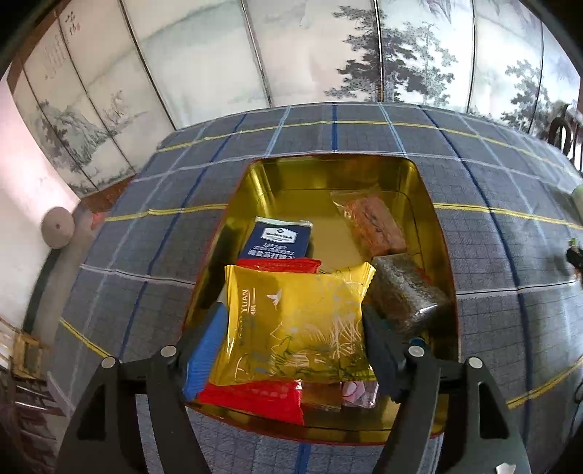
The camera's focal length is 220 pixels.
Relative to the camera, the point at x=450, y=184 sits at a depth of 0.229 metres.
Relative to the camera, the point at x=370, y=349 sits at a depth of 0.086 metres.
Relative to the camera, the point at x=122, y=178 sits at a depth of 1.195 metres.
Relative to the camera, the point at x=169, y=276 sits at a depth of 0.223 metres.
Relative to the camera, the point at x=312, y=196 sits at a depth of 0.248 metres.
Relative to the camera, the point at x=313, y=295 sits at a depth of 0.103 metres.
